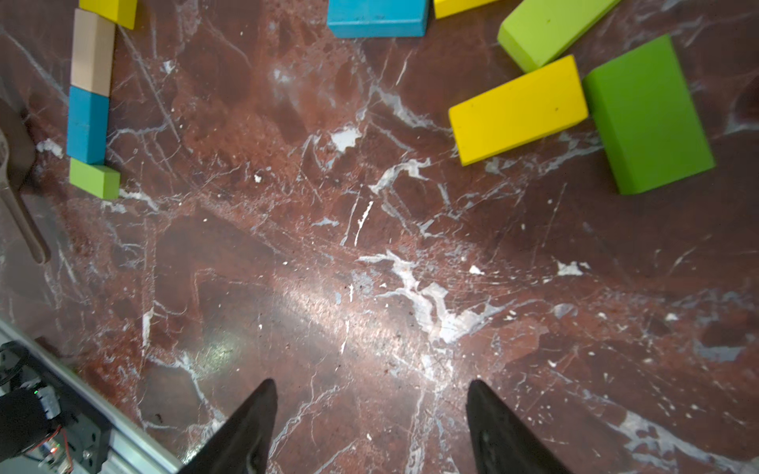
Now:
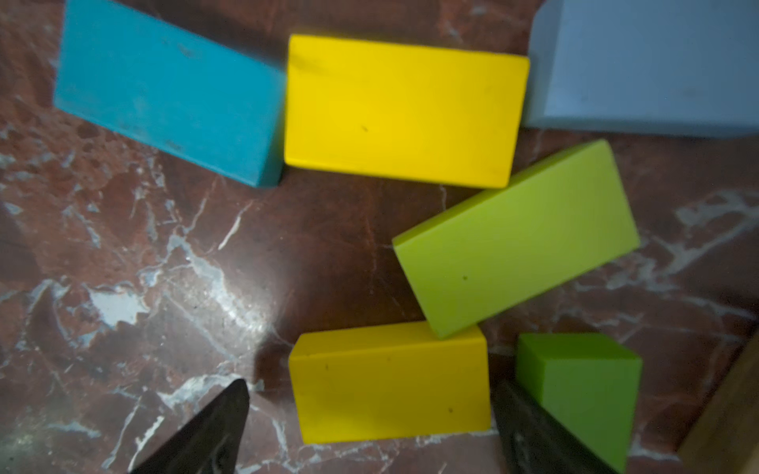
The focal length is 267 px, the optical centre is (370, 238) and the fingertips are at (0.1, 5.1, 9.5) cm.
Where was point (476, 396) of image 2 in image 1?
[573, 93]
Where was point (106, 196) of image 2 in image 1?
[337, 78]
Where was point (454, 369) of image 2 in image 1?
[554, 81]
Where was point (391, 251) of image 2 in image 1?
[497, 46]
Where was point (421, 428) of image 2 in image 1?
[539, 129]
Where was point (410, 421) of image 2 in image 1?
[531, 126]
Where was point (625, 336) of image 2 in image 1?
[691, 38]
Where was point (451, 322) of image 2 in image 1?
[546, 51]
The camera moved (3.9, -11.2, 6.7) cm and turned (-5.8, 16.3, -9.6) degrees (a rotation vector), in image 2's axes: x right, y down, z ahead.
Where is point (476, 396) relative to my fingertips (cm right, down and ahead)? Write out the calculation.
Same point in image 1: (573, 93)
Lens distortion: small, but non-square pixels can throw off triangulation
Depth: about 8.2 cm
Right of the camera: about 3.3 cm
Down from the camera: about 4.5 cm
Offset = (right, down, depth) - fingertips = (3.3, 4.5, 8.2) - (0.1, 5.1, 9.5) = (3.2, -0.6, -1.3) cm
Is that point where the fingertips would close? maybe
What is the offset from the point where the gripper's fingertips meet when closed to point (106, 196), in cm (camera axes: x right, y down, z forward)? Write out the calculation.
Same point in image 1: (337, 78)
Lens distortion: small, but non-square pixels can throw off triangulation
Depth: about 9.2 cm
Right of the camera = (x - centre x) * depth / focal length = (106 - 370) * 9.2 / 267 = -9.1 cm
Down from the camera = (y - centre y) * depth / focal length = (196 - 238) * 9.2 / 267 = -1.4 cm
Offset = (right, down, depth) - fingertips = (-9.1, -1.4, 9.2) - (0.1, 5.1, 9.5) = (-9.2, -6.5, -0.3) cm
Is that point where the fingertips would close? no
